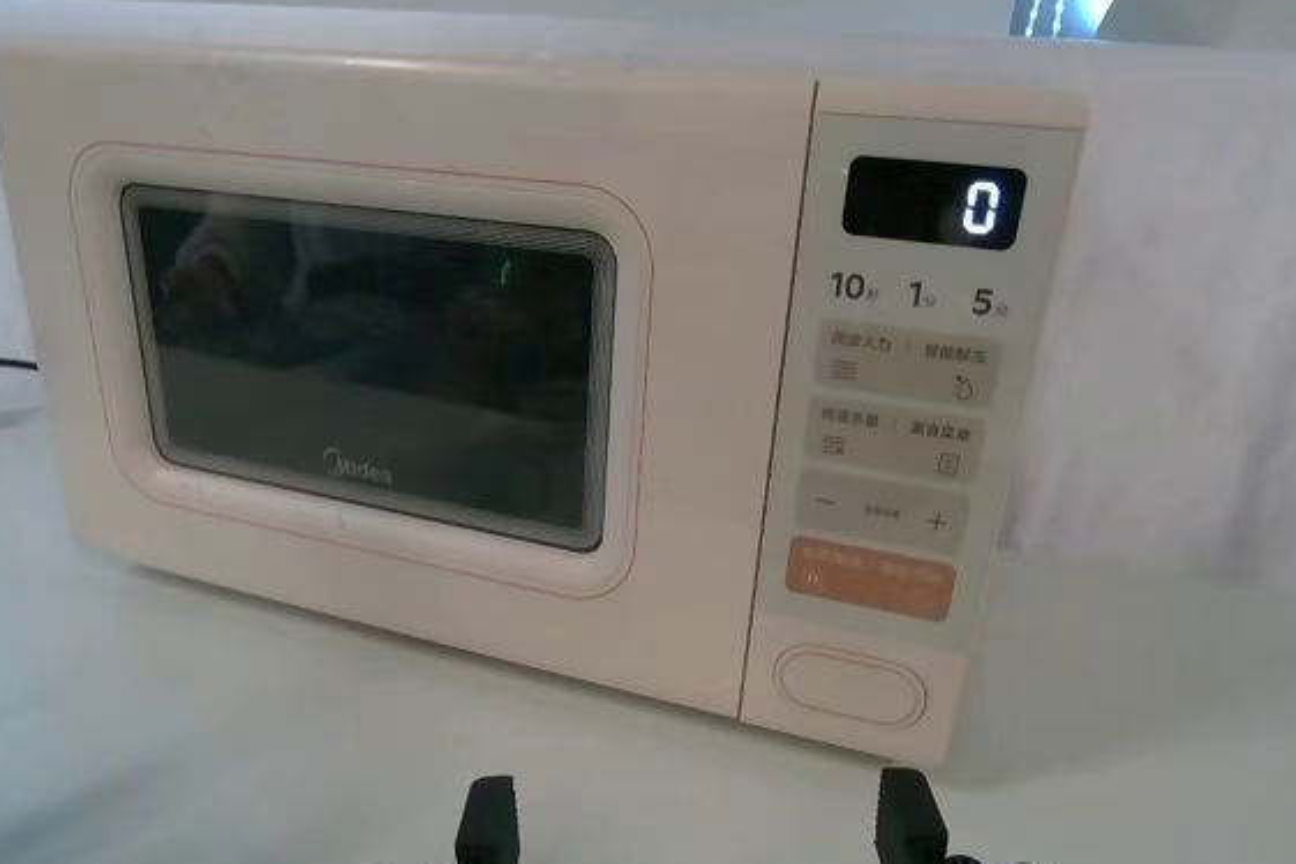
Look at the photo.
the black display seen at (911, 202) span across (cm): 2.3
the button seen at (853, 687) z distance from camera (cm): 34.6
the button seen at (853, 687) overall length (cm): 5.7
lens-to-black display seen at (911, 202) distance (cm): 28.2
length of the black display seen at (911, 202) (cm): 5.3
